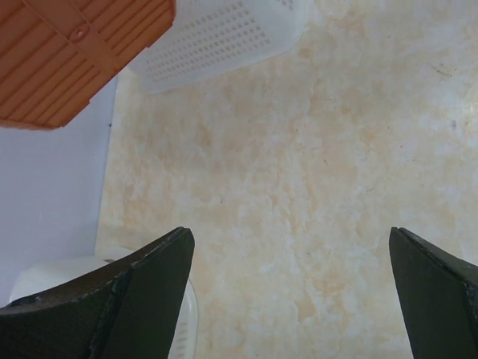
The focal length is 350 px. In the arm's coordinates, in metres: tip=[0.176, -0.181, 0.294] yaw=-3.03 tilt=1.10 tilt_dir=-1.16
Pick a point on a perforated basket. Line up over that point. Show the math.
Perforated basket: pixel (228, 34)
Spot straight below the gripper: (415, 243)
Offset right in the image ~ -0.231 m
Offset up in the image ~ 0.299 m
Image right, in the arm's axes = (cos(yaw), sin(yaw)) = (cos(-3.03), sin(-3.03)) = (-0.994, -0.111)
Image up, in the arm's axes = (-sin(yaw), cos(yaw)) = (0.111, -0.994)
Move = offset right * image right + offset up * image up = -0.231 * (-0.994, -0.111) + 0.299 * (0.111, -0.994) = (0.263, -0.272) m
New position = tip + move = (0.176, -0.181) + (0.263, -0.272) = (0.439, -0.453) m
Distance to move = sqrt(0.263**2 + (-0.272)**2) = 0.378 m
Lined up already (within 0.02 m)? 0.378 >= 0.02, so no
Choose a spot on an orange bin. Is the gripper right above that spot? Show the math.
Orange bin: pixel (37, 51)
Spot straight below the gripper: (415, 243)
Offset right in the image ~ -0.199 m
Offset up in the image ~ 0.135 m
Image right, in the arm's axes = (cos(yaw), sin(yaw)) = (cos(-3.03), sin(-3.03)) = (-0.994, -0.111)
Image up, in the arm's axes = (-sin(yaw), cos(yaw)) = (0.111, -0.994)
Move = offset right * image right + offset up * image up = -0.199 * (-0.994, -0.111) + 0.135 * (0.111, -0.994) = (0.213, -0.112) m
New position = tip + move = (0.176, -0.181) + (0.213, -0.112) = (0.389, -0.293) m
Distance to move = sqrt(0.213**2 + (-0.112)**2) = 0.241 m
Lined up (within 0.02 m)? 0.241 >= 0.02, so no
